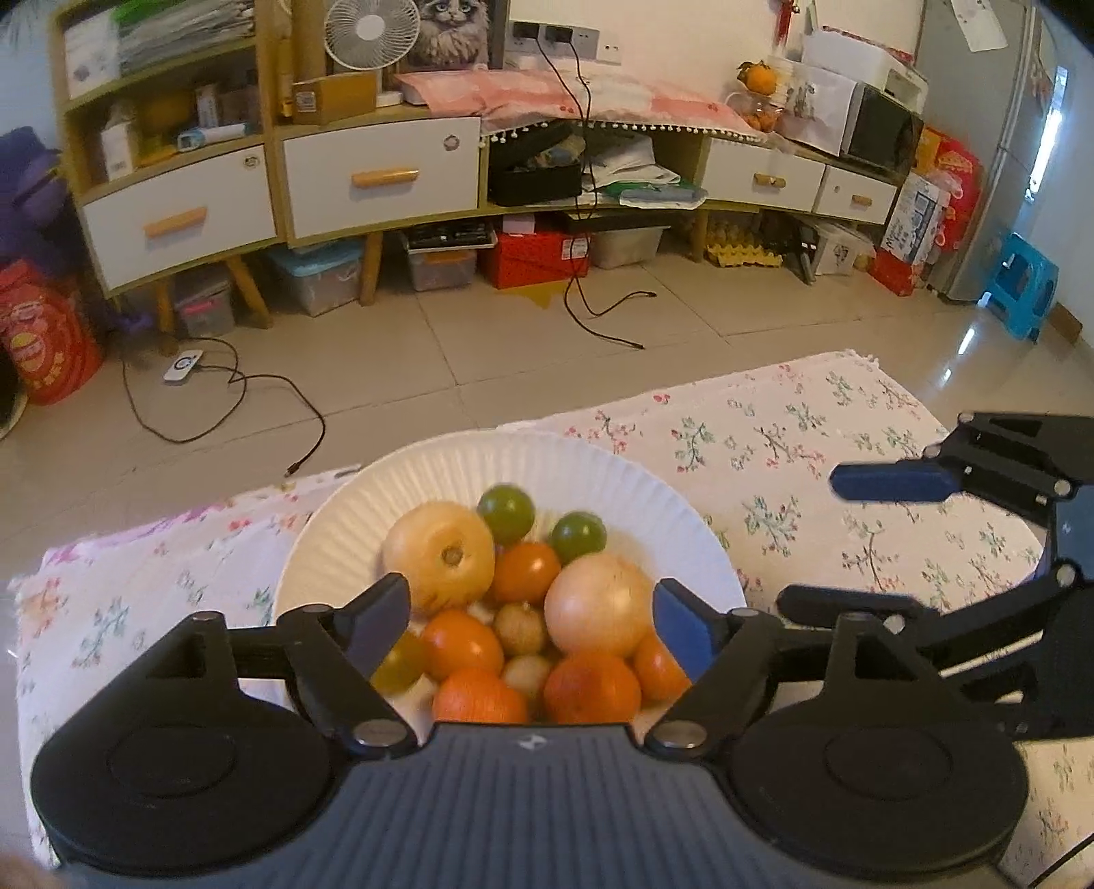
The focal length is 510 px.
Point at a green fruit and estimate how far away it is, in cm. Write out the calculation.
Location: (507, 511)
Endpoints: (493, 487), (522, 538)
Size in the image = sqrt((522 - 493)**2 + (538 - 487)**2) = 59 px
Actual size ~ 2.8 cm
Distance = focal length * actual size / size in the image = 510 * 2.8 / 59 = 24.2 cm
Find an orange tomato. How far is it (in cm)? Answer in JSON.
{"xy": [457, 640], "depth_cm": 20.3}
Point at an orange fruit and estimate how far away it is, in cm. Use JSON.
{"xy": [590, 686], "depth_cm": 17.8}
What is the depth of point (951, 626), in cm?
10.1
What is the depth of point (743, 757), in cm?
5.0
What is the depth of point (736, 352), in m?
1.00
